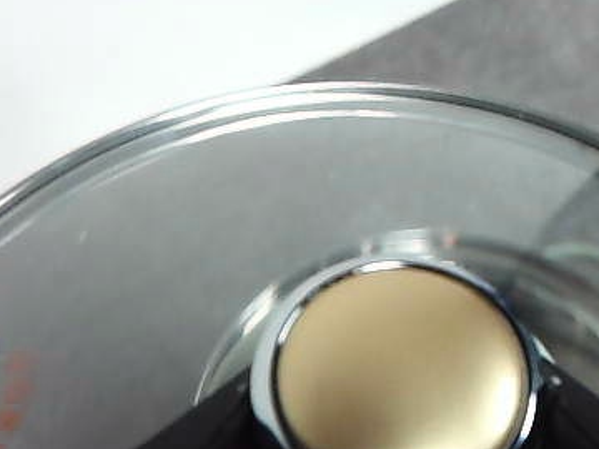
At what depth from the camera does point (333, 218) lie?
218mm

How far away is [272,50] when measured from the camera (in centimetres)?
76.5

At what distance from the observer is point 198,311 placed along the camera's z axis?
20.5 cm

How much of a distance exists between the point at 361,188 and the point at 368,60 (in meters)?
0.612

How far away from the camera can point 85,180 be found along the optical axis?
221 mm

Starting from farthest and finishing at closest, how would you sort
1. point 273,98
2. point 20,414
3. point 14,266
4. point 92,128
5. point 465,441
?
1. point 92,128
2. point 273,98
3. point 14,266
4. point 20,414
5. point 465,441

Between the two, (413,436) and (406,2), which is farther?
(406,2)

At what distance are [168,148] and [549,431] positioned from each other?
152 millimetres

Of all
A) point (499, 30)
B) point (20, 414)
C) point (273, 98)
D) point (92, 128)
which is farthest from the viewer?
point (499, 30)

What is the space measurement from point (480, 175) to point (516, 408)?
125 millimetres

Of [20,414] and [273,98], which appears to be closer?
[20,414]

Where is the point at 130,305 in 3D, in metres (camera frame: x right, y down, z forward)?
(-0.043, 0.021, 0.205)

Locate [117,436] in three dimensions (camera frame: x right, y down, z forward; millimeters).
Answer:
(-42, 50, 183)

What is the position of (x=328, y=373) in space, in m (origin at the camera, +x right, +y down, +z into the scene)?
(0.004, 0.021, 0.108)

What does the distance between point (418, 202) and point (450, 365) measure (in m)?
0.114

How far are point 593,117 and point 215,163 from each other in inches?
22.62

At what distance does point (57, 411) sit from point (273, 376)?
95mm

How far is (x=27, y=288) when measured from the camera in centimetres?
20.4

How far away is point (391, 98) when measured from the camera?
235 millimetres

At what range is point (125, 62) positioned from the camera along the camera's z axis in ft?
2.207

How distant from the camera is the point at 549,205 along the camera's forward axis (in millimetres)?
207

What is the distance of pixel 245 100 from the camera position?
23.3cm

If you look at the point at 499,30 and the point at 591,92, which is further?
the point at 499,30
